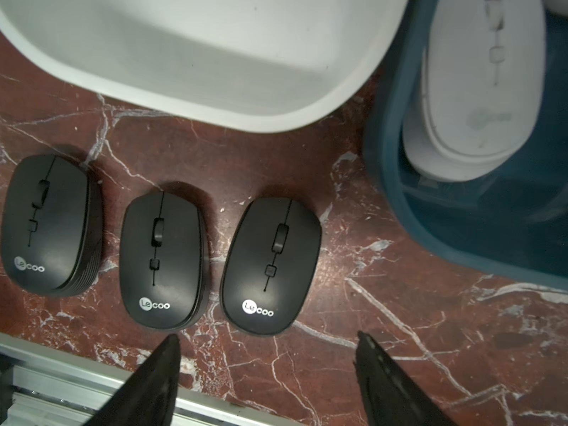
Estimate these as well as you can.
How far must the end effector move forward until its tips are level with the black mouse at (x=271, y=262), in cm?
About 6.0 cm.
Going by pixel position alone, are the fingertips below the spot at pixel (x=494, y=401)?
No.
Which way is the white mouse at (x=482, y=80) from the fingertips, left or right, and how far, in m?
0.103 m to the right, roughly.
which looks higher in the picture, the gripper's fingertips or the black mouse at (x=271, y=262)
The black mouse at (x=271, y=262) is higher in the picture.
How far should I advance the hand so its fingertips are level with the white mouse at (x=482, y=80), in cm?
6.8 cm from the fingertips.
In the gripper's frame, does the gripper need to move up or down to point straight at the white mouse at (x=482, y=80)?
It's up.
